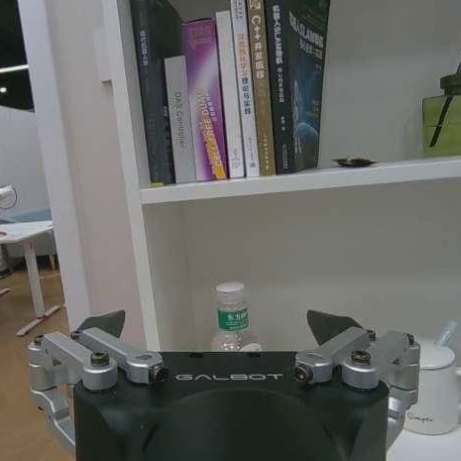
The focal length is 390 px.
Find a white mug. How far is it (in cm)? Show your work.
Location: (434, 415)
Edge pixels: (442, 434), (454, 356)
Span in pixels = sqrt((454 - 442)^2 + (434 - 356)^2) = 79 px
Actual span ≈ 9.7 cm
Depth = focal length * actual span / span in pixels = 390 * 9.7 / 79 = 47.9 cm
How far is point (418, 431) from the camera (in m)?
0.482
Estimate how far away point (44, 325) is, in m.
2.970
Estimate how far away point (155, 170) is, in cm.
51.8
